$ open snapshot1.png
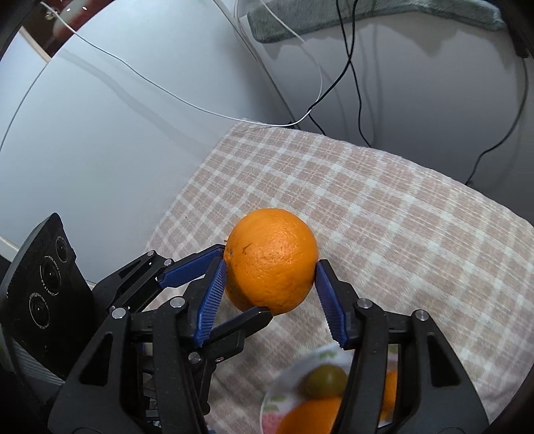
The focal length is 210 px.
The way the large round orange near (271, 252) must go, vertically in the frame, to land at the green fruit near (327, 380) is down.
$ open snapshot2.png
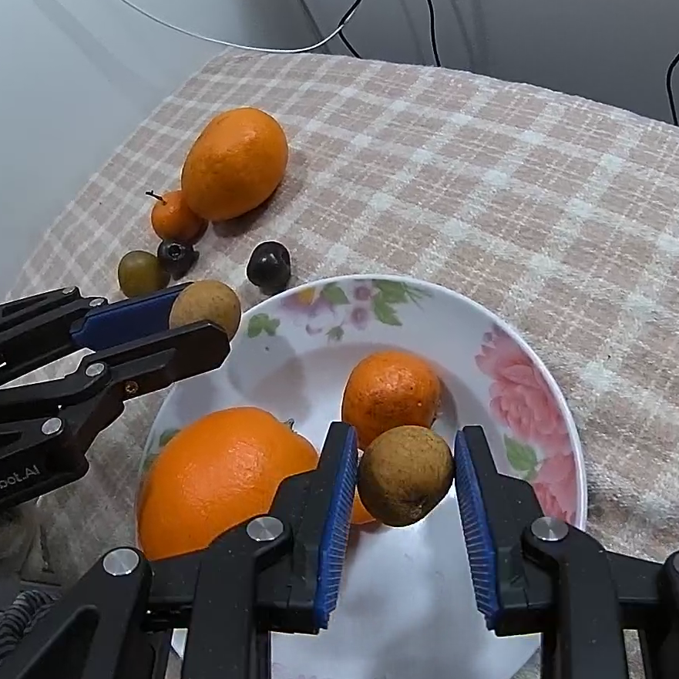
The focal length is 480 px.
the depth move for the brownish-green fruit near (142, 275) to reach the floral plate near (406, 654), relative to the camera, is closer
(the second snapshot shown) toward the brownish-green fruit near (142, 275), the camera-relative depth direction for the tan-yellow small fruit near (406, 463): farther
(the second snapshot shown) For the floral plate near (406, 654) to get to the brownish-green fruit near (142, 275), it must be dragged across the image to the left.
